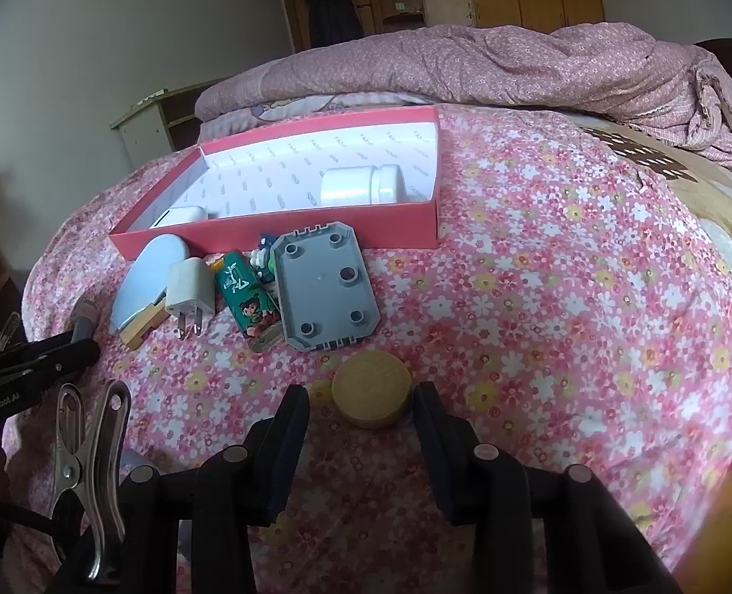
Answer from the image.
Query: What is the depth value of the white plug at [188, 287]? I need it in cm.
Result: The camera is 16.0 cm from the white plug at [188, 287].
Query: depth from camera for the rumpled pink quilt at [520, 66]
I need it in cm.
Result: The depth is 50.7 cm.
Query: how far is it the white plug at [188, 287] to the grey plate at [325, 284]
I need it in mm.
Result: 78 mm or so.
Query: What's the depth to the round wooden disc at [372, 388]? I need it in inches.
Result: About 4.6 in from the camera.
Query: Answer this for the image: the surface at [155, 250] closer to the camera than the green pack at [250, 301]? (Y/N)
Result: N
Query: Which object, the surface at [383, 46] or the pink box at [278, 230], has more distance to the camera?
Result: The surface at [383, 46] is further away.
